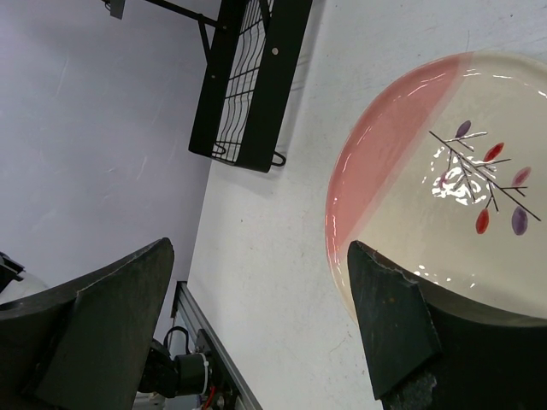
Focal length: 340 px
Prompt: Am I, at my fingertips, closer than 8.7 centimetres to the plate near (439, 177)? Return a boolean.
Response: false

